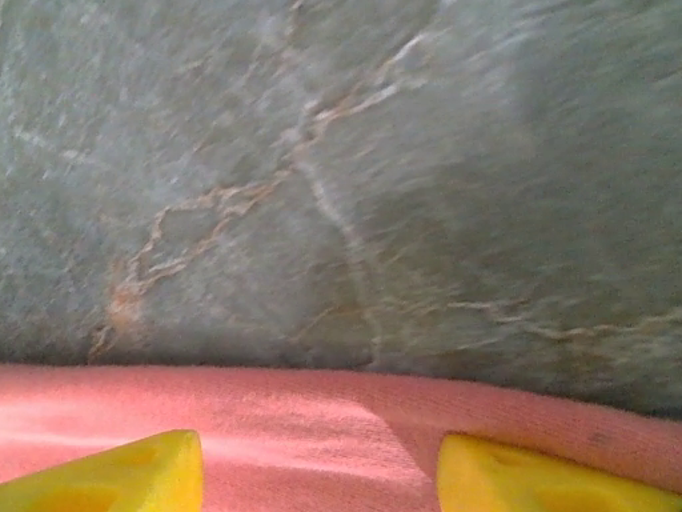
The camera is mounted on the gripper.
How far left/right, up/down and in/out from the fingertips is the pink cloth at 321,458 in centimetres? Left 0.1 centimeters / down 0.8 centimeters / forward 0.7 centimeters.
